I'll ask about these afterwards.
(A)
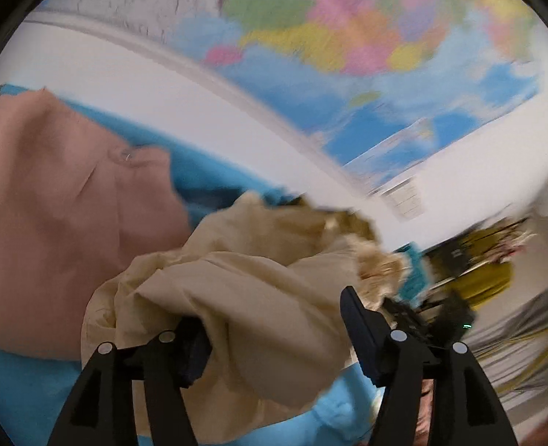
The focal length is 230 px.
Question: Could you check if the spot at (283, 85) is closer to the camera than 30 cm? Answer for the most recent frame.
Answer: Yes

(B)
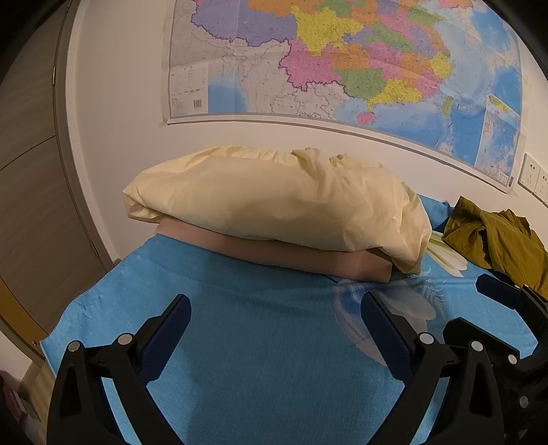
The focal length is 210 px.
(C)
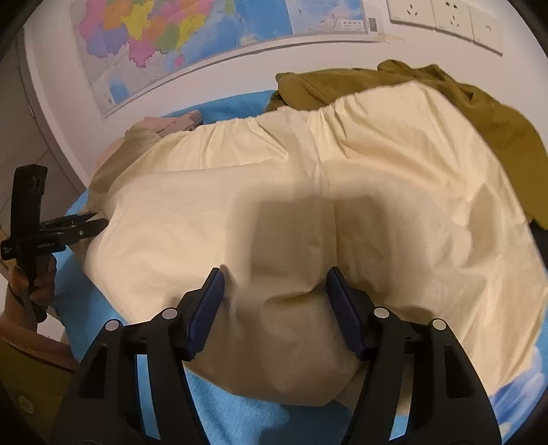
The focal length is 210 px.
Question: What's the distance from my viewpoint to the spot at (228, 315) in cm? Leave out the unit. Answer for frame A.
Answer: 8.9

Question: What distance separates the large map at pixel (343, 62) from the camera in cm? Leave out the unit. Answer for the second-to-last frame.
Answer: 27.3

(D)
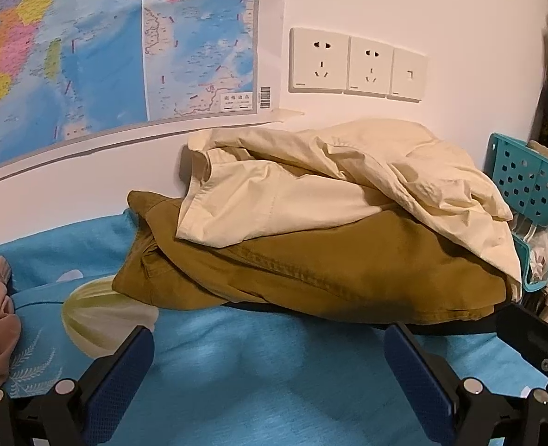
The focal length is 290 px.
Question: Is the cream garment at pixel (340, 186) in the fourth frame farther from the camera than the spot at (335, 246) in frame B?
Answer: Yes

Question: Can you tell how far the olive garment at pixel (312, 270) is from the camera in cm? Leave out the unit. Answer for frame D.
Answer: 23.3

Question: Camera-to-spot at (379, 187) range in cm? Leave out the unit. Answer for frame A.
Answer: 44.1

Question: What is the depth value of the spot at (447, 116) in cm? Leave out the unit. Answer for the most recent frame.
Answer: 47.7

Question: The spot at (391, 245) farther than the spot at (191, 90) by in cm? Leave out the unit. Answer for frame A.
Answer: 60.7

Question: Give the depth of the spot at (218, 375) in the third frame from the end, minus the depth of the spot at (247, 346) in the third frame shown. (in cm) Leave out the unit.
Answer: 5.3

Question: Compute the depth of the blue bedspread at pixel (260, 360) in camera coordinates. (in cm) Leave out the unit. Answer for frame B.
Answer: 16.1

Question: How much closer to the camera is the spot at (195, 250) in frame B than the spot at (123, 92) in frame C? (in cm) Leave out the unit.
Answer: 21.3

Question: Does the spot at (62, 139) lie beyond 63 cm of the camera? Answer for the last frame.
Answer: No

